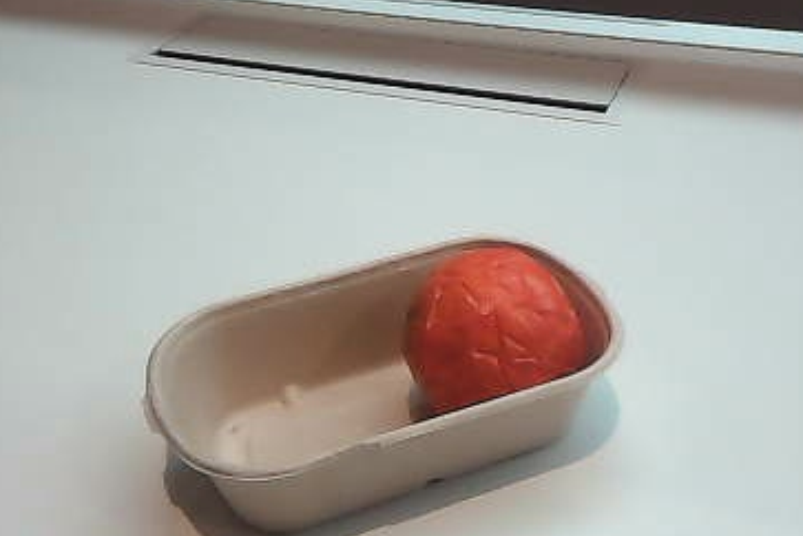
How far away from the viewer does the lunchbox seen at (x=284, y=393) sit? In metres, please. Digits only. 0.450
